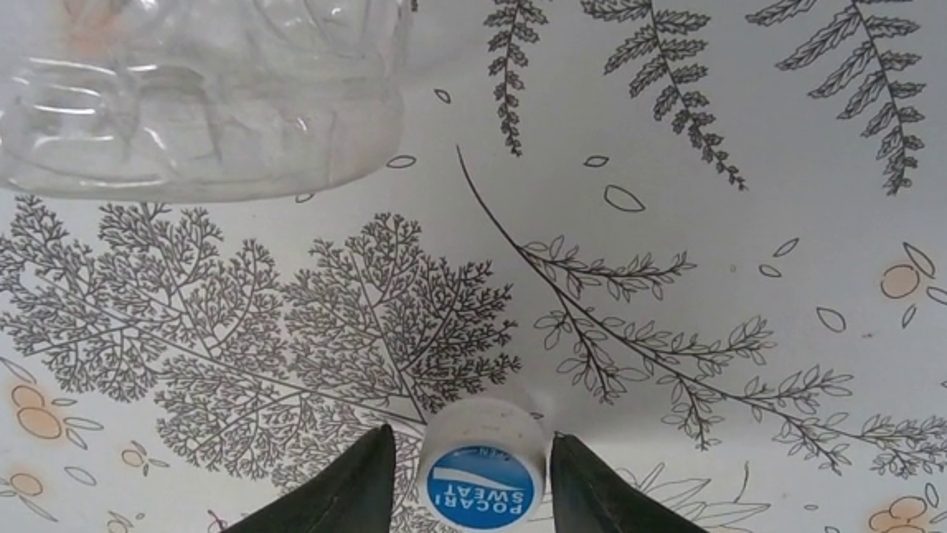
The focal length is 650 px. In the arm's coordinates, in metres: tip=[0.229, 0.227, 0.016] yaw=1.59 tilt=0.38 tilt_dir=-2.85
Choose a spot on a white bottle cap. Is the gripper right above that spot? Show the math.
White bottle cap: at (484, 454)
Going straight down, the gripper lands at: (470, 445)
Gap right in the picture ≈ 0.004 m
Gap up in the picture ≈ 0.006 m
Picture right, in the arm's axes = (cos(yaw), sin(yaw)) = (cos(1.59), sin(1.59)) = (-0.019, 1.000)
Picture up, in the arm's axes = (-sin(yaw), cos(yaw)) = (-1.000, -0.019)
Move = gap right * picture right + gap up * picture up = 0.004 * (-0.019, 1.000) + 0.006 * (-1.000, -0.019) = (-0.006, 0.004) m
New position = tip + move = (0.229, 0.227) + (-0.006, 0.004) = (0.223, 0.231) m
Distance to move = sqrt((-0.006)^2 + 0.004^2) = 0.007 m
Lined up (within 0.02 m)? 0.007 < 0.02, so yes
